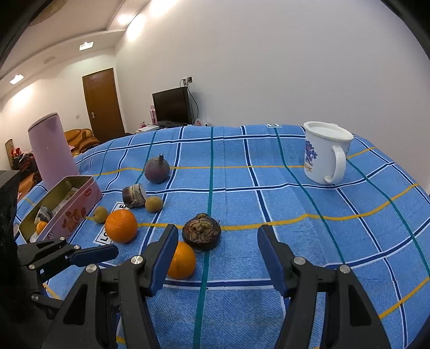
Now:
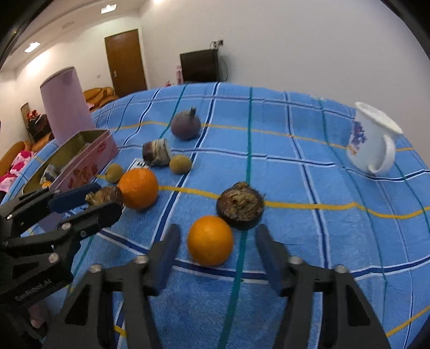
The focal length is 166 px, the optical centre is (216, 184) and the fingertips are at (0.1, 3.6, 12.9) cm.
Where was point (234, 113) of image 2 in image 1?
[198, 153]
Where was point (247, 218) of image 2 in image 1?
[205, 240]
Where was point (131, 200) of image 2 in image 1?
[117, 236]
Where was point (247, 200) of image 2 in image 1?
[204, 226]
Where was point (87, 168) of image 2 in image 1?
[77, 210]
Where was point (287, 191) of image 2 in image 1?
[244, 215]
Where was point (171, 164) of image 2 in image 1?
[146, 205]
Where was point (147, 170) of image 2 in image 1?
[127, 211]
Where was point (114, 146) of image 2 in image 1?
[98, 191]
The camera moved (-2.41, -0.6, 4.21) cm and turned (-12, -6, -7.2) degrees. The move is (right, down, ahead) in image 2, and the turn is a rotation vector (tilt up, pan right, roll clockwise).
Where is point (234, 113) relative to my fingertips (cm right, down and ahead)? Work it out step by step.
Match in image 1: (198, 153)
Lens distortion: too large to triangulate
Estimated depth ≈ 29.7 cm
Right of the camera ≈ 3.4 cm
Down from the camera ≈ -13.8 cm
Offset = (right, down, depth) - fingertips = (3.4, -13.8, 29.7) - (0.1, 3.6, 12.9) = (3.3, -17.4, 16.8) cm
Is that point where the fingertips would close? no
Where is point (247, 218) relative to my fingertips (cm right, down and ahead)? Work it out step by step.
Match in image 1: (205, 240)
Lens distortion: small
Corrected for the turn = (205, 240) rotated by (12, 6, 7.2) degrees = (218, 203)
Disparity in x = 218 - 247 = -29 px
Pixels from centre = 218 - 216 = 2 px
Depth = (focal length × move right - pixels from centre × move ahead) / disparity = (166 × (-2.41) - 2 × 4.21) / (-29) = (-400.06 - 8.42) / (-29) = -408.48 / (-29) = 14.1 cm
Right of the camera = (x - centre x) × depth / focal length = (247 - 216) × 14.1 / 166 = 2.6 cm
Down from the camera = (y - centre y) × depth / focal length = (218 - 184) × 14.1 / 166 = 2.9 cm
Offset = (right, down, depth) - fingertips = (2.6, 2.9, 14.1) - (0.1, 3.6, 12.9) = (2.5, -0.7, 1.2) cm
Is that point where the fingertips would close? maybe
